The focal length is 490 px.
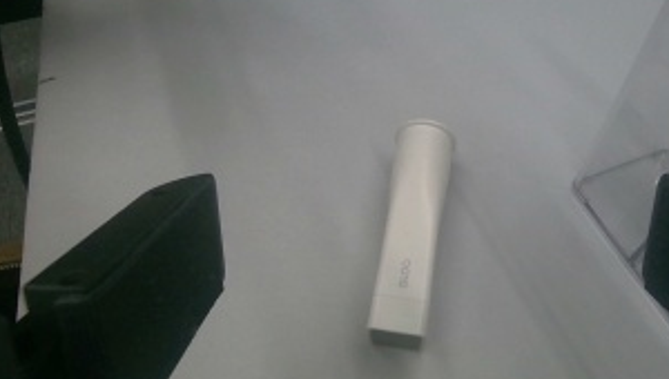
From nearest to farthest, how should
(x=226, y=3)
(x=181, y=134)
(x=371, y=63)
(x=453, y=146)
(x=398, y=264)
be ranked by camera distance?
1. (x=398, y=264)
2. (x=453, y=146)
3. (x=181, y=134)
4. (x=371, y=63)
5. (x=226, y=3)

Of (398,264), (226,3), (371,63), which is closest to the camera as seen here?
(398,264)

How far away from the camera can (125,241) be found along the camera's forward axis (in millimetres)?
71

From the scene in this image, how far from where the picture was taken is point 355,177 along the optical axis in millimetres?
218

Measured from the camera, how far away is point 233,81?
0.258 metres

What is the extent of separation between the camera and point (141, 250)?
70 millimetres

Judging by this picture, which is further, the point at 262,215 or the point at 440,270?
the point at 262,215

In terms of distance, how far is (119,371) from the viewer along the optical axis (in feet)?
0.213

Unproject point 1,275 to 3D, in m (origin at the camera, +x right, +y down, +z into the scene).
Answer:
(-0.168, 0.043, 0.265)

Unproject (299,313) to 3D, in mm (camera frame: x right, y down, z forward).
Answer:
(-12, 46, 184)

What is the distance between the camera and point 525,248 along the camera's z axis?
191mm

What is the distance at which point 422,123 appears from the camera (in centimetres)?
20.0

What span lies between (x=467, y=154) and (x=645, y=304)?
0.094m

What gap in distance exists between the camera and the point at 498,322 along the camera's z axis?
17.6cm

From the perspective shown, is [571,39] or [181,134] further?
[571,39]

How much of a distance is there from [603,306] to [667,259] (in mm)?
107

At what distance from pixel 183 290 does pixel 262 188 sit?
0.455ft

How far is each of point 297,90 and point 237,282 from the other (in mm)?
106

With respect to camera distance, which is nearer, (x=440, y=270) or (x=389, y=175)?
(x=440, y=270)

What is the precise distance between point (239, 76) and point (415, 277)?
5.96 inches

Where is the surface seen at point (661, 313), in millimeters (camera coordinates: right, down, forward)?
(122, 46, 172)

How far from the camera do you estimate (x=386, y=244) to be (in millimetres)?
175

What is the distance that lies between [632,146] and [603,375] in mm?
81
